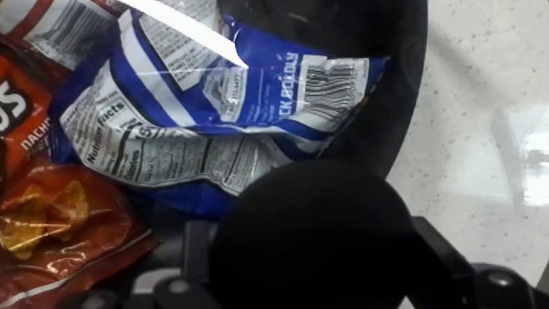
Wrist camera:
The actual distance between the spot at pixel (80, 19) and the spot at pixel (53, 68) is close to 1 inch.
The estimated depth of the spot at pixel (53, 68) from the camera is 10 inches.
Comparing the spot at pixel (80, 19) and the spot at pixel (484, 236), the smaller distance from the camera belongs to the spot at pixel (80, 19).
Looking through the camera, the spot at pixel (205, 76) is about 10 inches away.
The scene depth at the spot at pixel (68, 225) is 10 inches.
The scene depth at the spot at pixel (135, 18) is 9 inches.
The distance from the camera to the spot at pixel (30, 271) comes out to 10 inches.
